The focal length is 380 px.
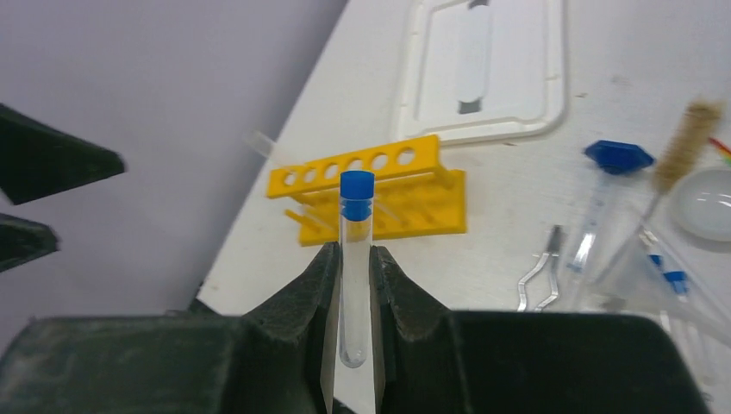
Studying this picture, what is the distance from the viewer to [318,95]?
2.150ft

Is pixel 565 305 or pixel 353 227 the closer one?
pixel 353 227

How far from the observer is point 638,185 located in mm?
351

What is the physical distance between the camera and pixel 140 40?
50.8 centimetres

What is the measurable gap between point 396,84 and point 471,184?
218 mm

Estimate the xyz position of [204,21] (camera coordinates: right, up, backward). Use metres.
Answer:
(-0.243, 0.283, -0.569)

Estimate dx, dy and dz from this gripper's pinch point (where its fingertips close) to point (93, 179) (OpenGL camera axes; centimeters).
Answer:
(-17.8, 3.6, -10.0)

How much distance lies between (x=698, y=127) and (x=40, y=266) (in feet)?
2.456

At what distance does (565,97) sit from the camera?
423 millimetres

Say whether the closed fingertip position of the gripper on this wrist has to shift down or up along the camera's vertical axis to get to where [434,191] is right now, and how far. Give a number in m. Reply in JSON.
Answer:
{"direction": "up", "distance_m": 0.036}

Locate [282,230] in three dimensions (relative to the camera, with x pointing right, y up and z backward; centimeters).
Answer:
(-12.2, -3.7, -56.8)

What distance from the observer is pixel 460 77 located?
509mm

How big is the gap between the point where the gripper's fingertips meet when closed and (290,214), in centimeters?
33.0

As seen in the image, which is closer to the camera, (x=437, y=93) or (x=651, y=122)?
(x=651, y=122)

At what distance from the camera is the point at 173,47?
542 millimetres

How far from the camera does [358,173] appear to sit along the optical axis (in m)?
0.134

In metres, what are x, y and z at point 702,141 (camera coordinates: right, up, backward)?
(0.304, 0.058, -0.331)

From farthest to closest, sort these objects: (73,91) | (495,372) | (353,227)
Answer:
(73,91), (353,227), (495,372)

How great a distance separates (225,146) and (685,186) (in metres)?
0.616

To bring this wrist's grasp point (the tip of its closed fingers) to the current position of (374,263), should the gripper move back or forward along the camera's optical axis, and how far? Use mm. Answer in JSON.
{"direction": "back", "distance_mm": 28}

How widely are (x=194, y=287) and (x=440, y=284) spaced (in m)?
0.456

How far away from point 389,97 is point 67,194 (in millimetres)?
458

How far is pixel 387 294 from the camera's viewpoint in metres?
0.092

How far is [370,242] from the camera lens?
14.1cm

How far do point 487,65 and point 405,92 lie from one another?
0.118 m

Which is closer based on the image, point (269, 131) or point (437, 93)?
point (437, 93)

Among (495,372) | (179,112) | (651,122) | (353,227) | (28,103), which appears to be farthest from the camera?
(179,112)
